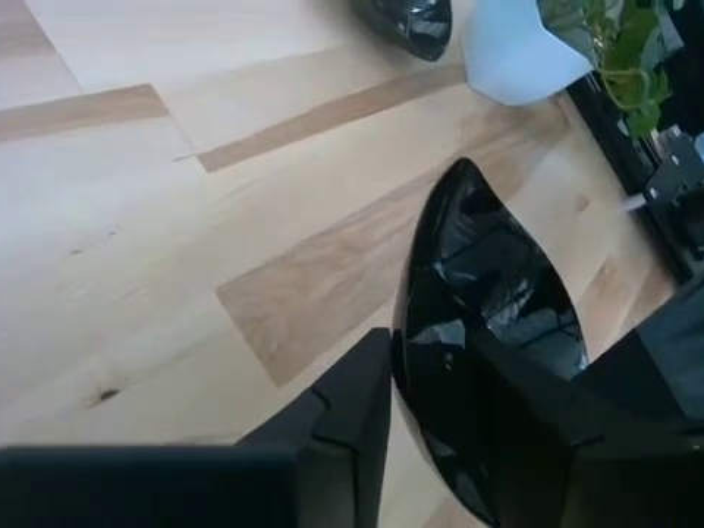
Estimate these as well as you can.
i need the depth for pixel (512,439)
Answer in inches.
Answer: 3.0 in.
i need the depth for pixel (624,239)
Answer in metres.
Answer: 0.408 m.
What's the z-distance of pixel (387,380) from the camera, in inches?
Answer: 3.4 in.
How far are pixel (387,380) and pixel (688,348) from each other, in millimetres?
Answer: 103 mm.
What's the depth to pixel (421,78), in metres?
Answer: 0.315 m.
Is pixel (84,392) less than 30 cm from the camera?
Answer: Yes.
